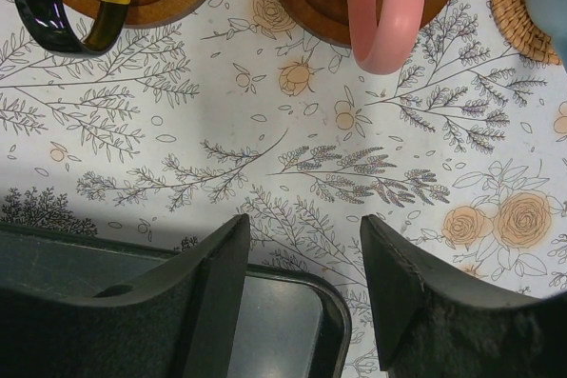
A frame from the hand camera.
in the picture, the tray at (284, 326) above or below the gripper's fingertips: Below.
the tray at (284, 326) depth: 247 millimeters.
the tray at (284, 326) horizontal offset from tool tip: 14 millimeters left.
